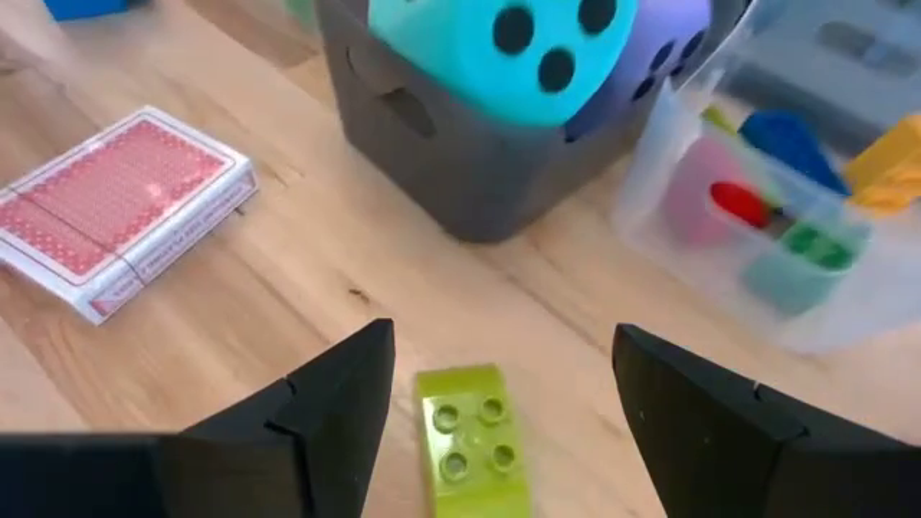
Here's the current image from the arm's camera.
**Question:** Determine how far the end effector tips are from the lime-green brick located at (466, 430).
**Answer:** About 64 millimetres.

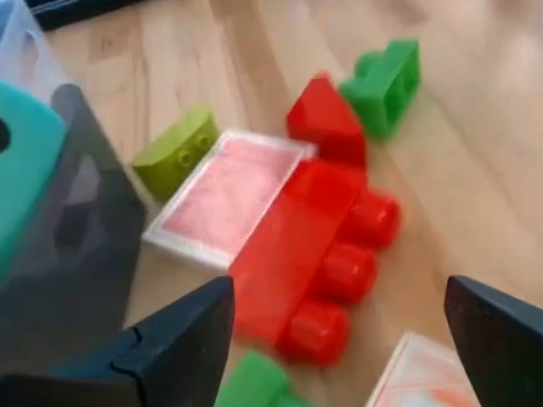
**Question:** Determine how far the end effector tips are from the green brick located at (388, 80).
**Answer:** About 178 millimetres.

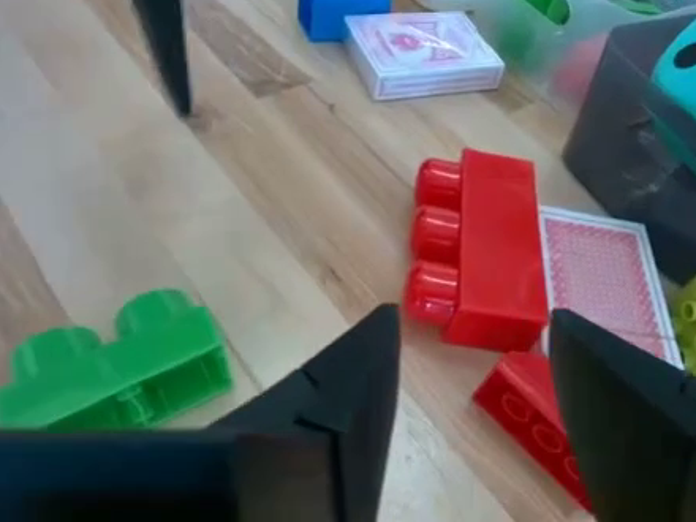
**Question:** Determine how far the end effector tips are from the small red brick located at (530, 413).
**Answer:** About 99 millimetres.

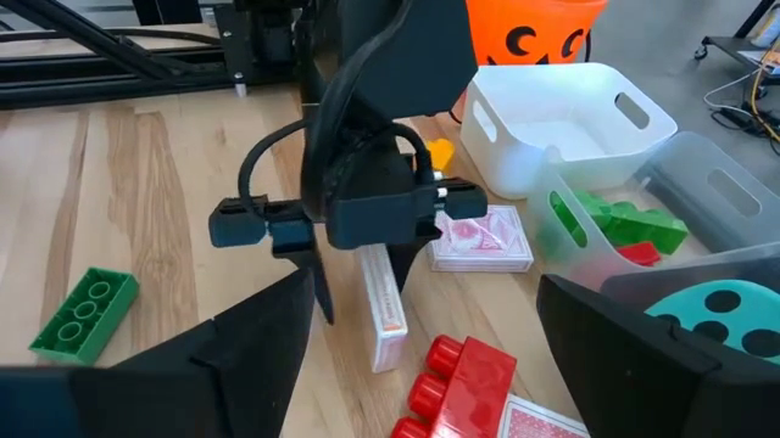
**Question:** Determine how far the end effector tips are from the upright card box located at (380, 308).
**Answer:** About 151 millimetres.

